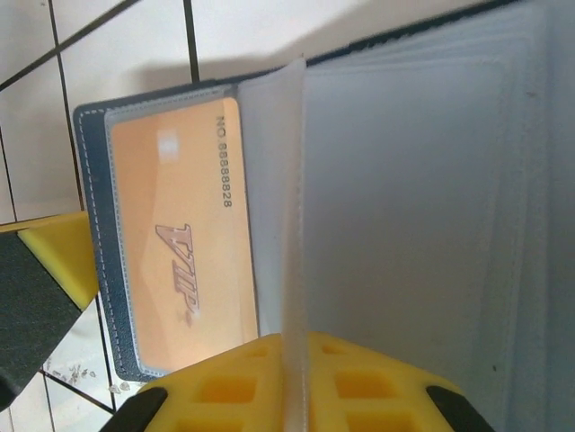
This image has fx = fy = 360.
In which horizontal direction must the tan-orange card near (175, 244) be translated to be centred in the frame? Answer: right
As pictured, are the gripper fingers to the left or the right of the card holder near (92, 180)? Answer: right
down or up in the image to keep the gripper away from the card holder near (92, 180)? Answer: down
